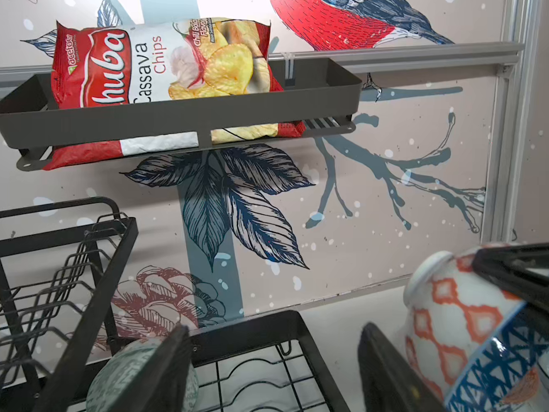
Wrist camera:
[request] How distant is the black basket at (x=177, y=122) from the gripper fingertips? Give it in m. A rough figure will do.
[reply] 0.26
[request] side-to-side offset of the dish rack at (x=4, y=278) from fingertips
Give it in m. A rough figure will do. Positive means right.
[reply] -0.30
[request] Which way should the end effector shift to line up with the tilted bowl at (x=457, y=333), left or right?
[reply] right
